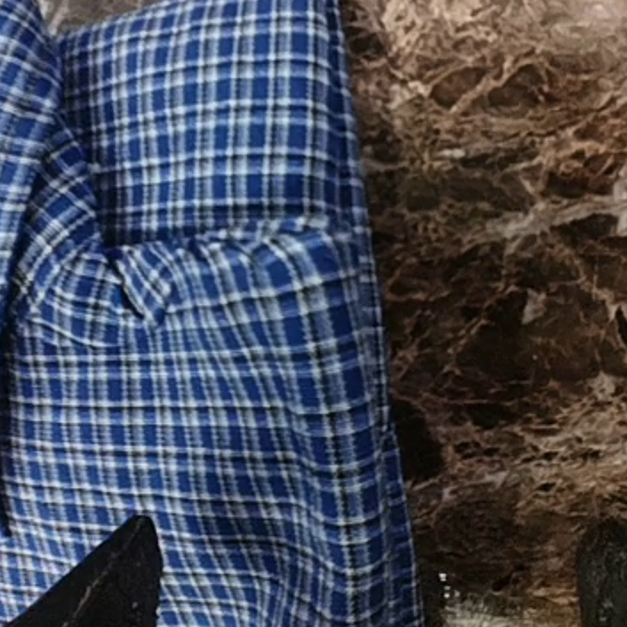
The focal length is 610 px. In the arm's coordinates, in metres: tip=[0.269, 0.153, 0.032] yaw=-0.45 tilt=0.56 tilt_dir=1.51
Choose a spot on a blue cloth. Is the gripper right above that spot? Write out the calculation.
Blue cloth: pixel (93, 237)
Spot straight below the gripper: (370, 551)
Gap right in the picture ≈ -0.054 m
Gap up in the picture ≈ 0.054 m
Picture right, in the arm's axes = (cos(yaw), sin(yaw)) = (cos(-0.45), sin(-0.45)) = (0.900, -0.435)
Picture up, in the arm's axes = (-sin(yaw), cos(yaw)) = (0.435, 0.900)
Move = gap right × picture right + gap up × picture up = -0.054 × (0.900, -0.435) + 0.054 × (0.435, 0.900) = (-0.025, 0.072) m
New position = tip + move = (0.269, 0.153) + (-0.025, 0.072) = (0.244, 0.225) m
Distance to move = √((-0.025)² + 0.072²) = 0.076 m
Lined up (within 0.02 m)? 0.076 ≥ 0.02, so no
